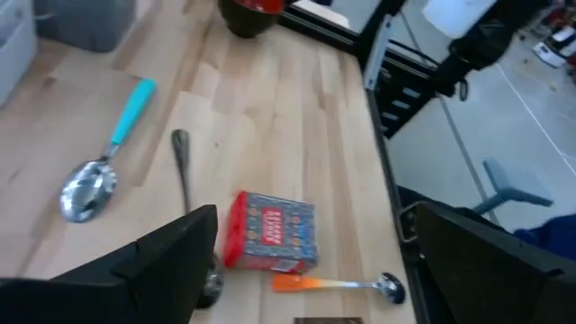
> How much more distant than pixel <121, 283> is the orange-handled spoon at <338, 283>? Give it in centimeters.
24.6
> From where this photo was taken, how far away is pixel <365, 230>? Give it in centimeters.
37.4
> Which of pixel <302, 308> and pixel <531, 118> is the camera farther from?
pixel <531, 118>
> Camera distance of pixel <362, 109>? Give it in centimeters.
53.8
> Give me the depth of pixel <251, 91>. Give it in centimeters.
44.2
